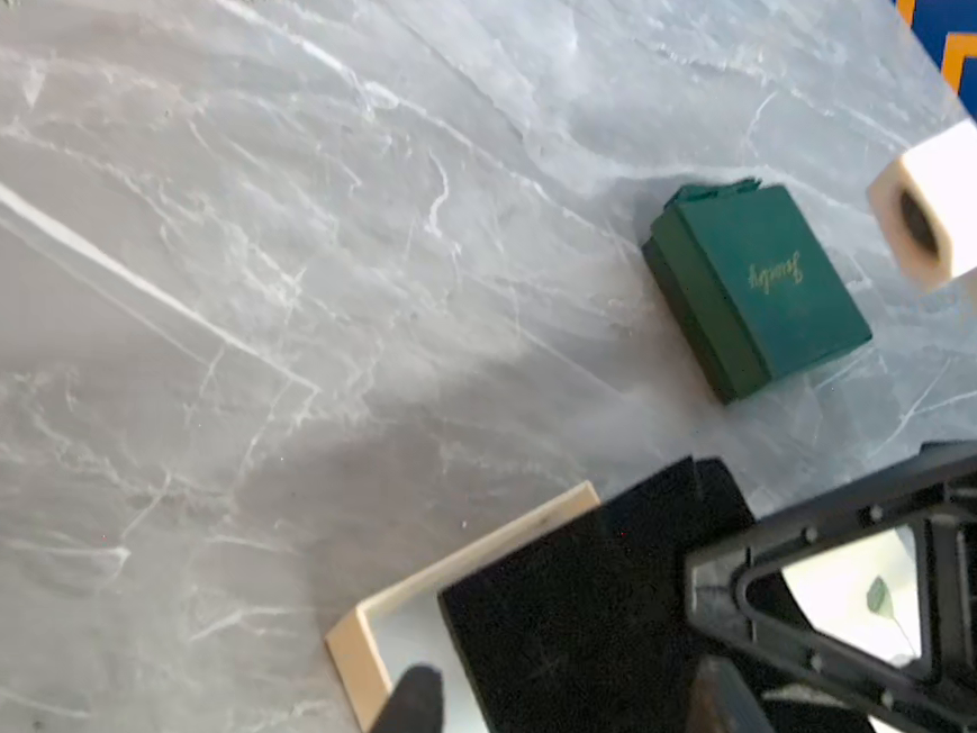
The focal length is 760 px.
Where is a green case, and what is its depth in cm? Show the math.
Position in the image: (760, 299)
Opposite edges: (700, 185), (798, 373)
Span in the image = √((798 − 700)² + (373 − 185)²) = 212 px
Actual span ≈ 9.1 cm
Depth = focal length × actual span ÷ span in the image = 760 × 9.1 ÷ 212 = 32.6 cm
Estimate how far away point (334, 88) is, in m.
0.322
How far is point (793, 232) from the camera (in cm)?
37.2
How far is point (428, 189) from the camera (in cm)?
32.0
